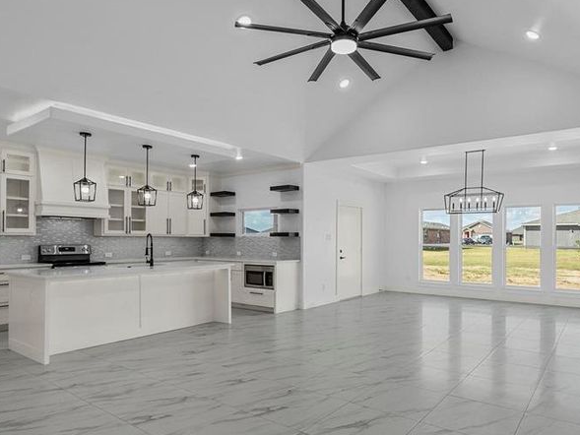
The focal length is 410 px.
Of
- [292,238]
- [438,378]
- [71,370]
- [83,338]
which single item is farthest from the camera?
[292,238]

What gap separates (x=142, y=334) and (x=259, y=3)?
4.22 metres

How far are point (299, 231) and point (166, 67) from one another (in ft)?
12.2

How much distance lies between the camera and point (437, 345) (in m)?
4.75

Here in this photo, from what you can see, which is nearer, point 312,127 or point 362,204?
point 312,127

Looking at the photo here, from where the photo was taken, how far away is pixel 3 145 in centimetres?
654

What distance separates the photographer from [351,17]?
16.2 ft

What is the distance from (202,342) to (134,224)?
3.52 metres

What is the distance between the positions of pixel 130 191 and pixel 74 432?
217 inches

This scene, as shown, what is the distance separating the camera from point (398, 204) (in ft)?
32.4

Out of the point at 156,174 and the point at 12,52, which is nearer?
the point at 12,52

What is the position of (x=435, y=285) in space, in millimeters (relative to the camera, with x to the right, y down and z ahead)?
(3397, 1591, 9131)

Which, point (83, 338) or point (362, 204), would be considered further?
point (362, 204)

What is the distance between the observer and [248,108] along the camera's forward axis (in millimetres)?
5887

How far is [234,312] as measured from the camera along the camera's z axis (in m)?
7.39

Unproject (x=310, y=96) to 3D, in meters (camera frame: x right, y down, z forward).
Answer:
(0.34, -1.76, 6.13)

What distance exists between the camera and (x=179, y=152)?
6856 mm

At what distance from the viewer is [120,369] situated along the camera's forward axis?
166 inches

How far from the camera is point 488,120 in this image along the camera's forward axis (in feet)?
17.4

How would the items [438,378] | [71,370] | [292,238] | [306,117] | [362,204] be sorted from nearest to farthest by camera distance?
[438,378] → [71,370] → [306,117] → [292,238] → [362,204]

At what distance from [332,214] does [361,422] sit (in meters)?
5.66

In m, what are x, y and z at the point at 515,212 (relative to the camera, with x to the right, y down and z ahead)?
(4.77, -0.12, 8.16)

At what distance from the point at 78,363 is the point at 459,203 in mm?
6843
